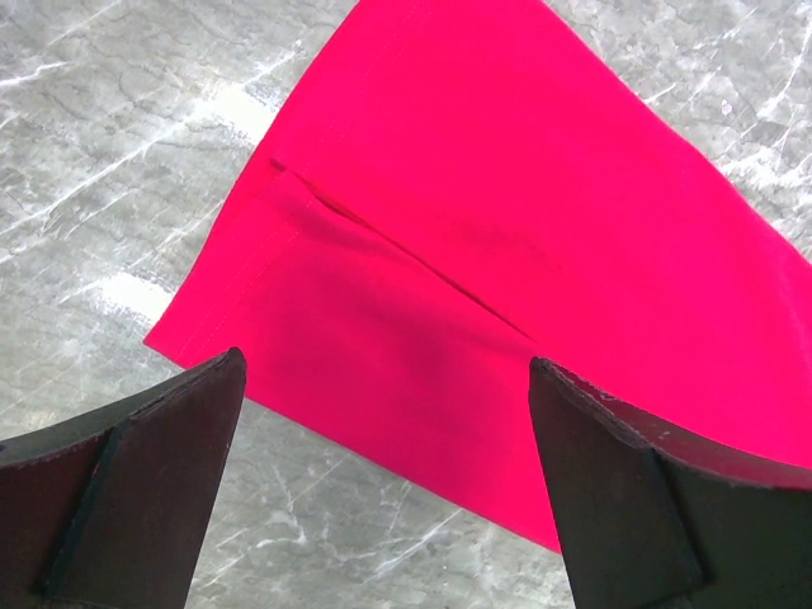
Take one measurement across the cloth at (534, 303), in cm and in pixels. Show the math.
True size ≈ 22.4 cm
Edges: (429, 488), (647, 109)
Apparent size = √((647 − 429)² + (488 − 109)²) = 437 px
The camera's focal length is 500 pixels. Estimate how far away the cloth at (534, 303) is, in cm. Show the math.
Depth = focal length × true size / apparent size = 500 × 22.4 / 437 = 25.6 cm
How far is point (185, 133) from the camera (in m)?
0.21
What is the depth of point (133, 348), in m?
0.22
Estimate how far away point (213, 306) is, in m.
0.22
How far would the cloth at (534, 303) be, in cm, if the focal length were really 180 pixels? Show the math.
Depth = focal length × true size / apparent size = 180 × 22.4 / 437 = 9.2 cm
